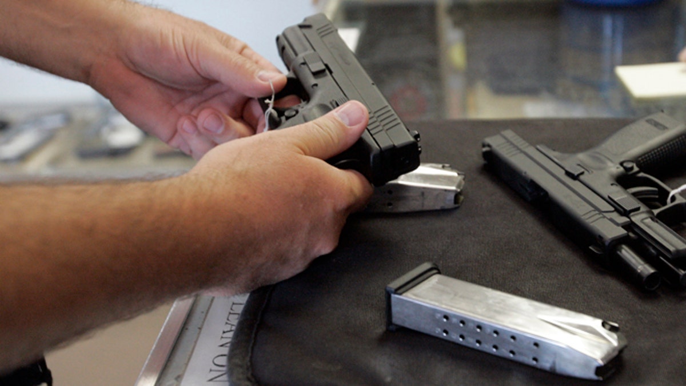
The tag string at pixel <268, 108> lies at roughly 83.5 centimetres from the camera.
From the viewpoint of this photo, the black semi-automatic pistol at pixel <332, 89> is 81.4 centimetres away.
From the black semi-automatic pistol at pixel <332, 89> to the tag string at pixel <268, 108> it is 6.3 centimetres.
